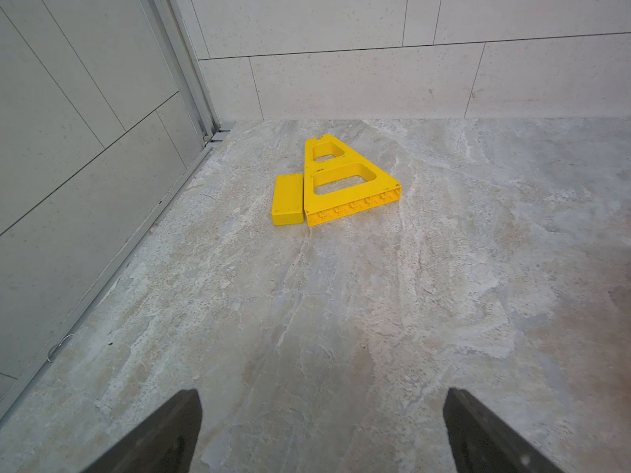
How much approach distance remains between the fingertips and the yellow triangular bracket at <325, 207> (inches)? Around 6.7 inches forward.
